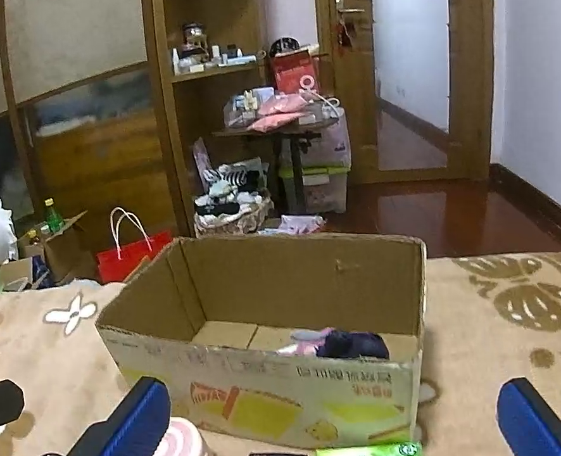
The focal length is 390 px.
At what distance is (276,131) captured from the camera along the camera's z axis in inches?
47.03

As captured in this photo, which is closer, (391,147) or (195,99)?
(195,99)

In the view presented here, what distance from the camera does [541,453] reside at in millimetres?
63

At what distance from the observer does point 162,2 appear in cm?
114.3

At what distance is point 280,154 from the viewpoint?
1.65 meters

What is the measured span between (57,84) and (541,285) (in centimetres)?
160.2

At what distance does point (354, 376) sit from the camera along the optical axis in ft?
0.69

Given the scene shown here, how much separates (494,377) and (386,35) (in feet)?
6.18

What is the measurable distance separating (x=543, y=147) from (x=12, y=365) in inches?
76.91

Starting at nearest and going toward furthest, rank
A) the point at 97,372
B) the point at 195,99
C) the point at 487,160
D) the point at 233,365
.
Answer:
the point at 233,365 < the point at 97,372 < the point at 195,99 < the point at 487,160

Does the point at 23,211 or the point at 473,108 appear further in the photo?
the point at 473,108

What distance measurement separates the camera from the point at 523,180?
168.8 cm

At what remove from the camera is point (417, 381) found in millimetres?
205

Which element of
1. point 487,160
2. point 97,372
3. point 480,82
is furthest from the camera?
point 487,160

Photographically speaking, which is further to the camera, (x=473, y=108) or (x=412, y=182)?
(x=412, y=182)

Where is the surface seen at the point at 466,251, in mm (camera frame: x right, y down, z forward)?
(706, 81, 1366)

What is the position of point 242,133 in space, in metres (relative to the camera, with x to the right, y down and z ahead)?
(-0.125, -0.305, 1.233)

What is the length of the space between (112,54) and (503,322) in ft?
4.67

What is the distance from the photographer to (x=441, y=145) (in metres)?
1.99

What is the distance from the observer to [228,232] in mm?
1346

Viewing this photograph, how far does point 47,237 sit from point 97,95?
602mm

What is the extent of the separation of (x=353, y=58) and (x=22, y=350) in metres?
1.80

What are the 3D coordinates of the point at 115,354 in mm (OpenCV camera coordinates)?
(-135, 96, 282)
